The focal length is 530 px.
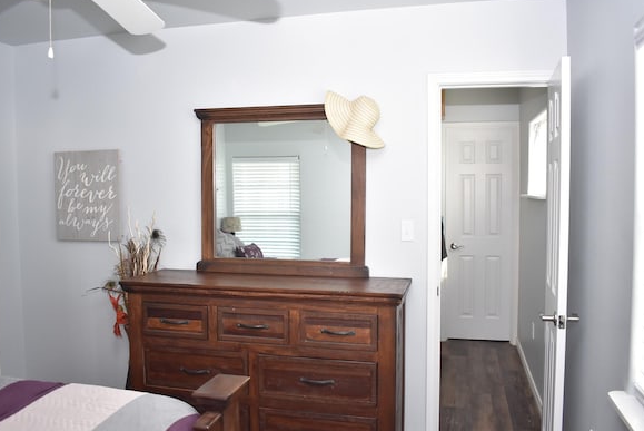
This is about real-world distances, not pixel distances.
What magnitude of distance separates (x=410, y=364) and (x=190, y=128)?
1.84 m

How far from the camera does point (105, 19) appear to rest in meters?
2.95

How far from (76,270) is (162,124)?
3.67 ft

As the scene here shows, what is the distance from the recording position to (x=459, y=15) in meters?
2.75

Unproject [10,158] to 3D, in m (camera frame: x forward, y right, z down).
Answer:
(3.44, -2.04, -0.37)

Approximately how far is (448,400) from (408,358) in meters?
0.93

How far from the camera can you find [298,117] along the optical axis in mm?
2939

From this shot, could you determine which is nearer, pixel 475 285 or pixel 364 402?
pixel 364 402

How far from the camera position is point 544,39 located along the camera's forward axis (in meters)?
2.68

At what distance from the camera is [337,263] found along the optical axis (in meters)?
2.90

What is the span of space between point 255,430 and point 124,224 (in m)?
1.51

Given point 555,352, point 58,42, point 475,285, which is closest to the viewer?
point 555,352

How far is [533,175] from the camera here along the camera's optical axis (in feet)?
12.7

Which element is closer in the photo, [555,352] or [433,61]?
[555,352]

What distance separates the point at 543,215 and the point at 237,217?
195 cm

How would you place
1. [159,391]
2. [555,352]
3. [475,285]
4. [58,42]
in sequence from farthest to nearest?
[475,285] > [58,42] > [159,391] > [555,352]

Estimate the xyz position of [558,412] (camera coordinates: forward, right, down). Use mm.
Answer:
(2138, 953, 792)

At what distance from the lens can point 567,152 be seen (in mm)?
2055

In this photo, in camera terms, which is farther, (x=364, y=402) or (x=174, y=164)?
(x=174, y=164)

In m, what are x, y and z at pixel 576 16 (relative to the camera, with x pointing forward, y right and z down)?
(2.42, 1.15, -0.90)

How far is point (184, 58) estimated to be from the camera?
123 inches

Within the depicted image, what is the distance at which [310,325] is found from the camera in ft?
8.21

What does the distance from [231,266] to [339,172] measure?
823 millimetres
